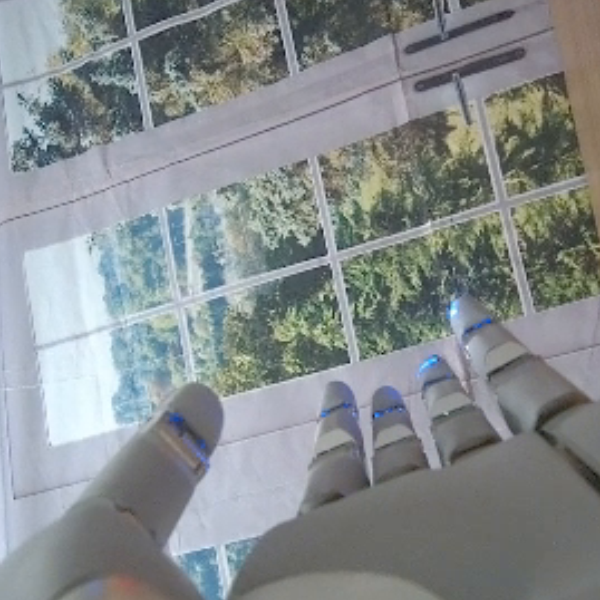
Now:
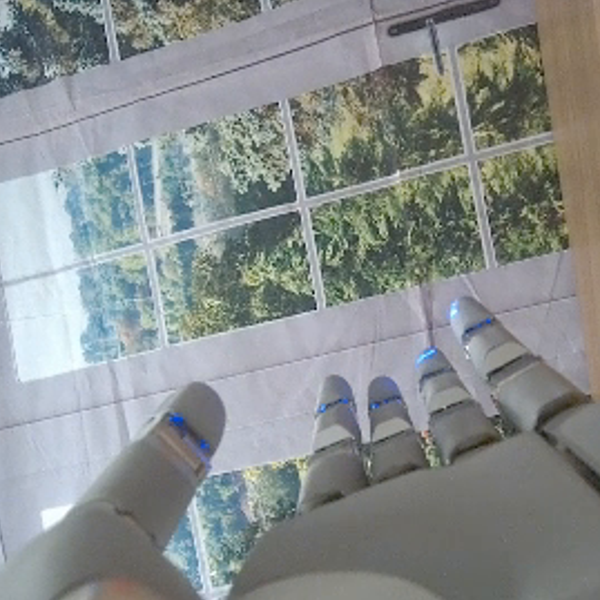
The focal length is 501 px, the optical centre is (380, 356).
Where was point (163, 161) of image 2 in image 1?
[195, 222]
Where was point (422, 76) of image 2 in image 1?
[450, 128]
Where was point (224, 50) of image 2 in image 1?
[253, 112]
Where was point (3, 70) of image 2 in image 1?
[42, 142]
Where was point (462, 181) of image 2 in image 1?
[495, 228]
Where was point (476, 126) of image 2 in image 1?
[506, 173]
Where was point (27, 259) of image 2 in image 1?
[61, 323]
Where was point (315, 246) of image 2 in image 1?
[347, 299]
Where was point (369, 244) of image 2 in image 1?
[401, 295]
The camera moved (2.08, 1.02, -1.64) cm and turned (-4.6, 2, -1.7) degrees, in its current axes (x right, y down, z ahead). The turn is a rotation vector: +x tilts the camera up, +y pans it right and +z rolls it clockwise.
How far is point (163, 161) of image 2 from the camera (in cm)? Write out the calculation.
In image 1: (195, 222)
Lens distortion: small, but non-square pixels can throw off triangulation
Estimated depth ≈ 61.4 cm
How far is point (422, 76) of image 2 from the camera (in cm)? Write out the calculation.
In image 1: (450, 128)
Lens distortion: small, but non-square pixels can throw off triangulation
Estimated depth ≈ 57.3 cm
